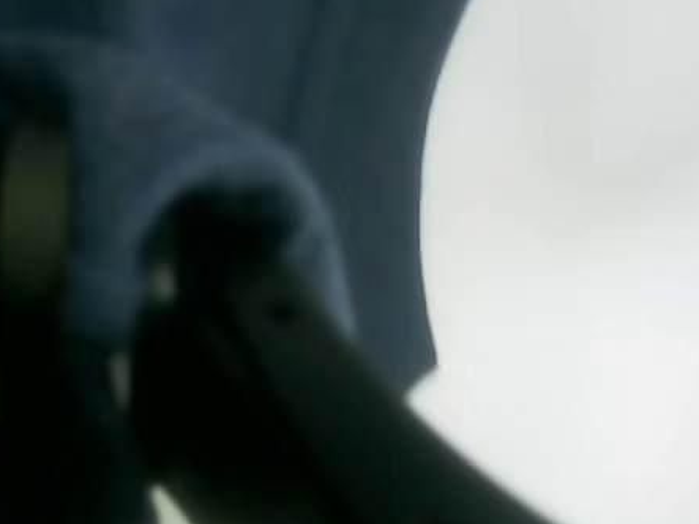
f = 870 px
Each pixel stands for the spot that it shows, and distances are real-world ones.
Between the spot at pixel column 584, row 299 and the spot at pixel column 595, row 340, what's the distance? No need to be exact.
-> 1 cm
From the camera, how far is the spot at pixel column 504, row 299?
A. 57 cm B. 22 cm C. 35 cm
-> B.
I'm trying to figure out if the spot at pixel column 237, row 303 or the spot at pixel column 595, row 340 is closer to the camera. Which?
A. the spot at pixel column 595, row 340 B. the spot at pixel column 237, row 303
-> B.
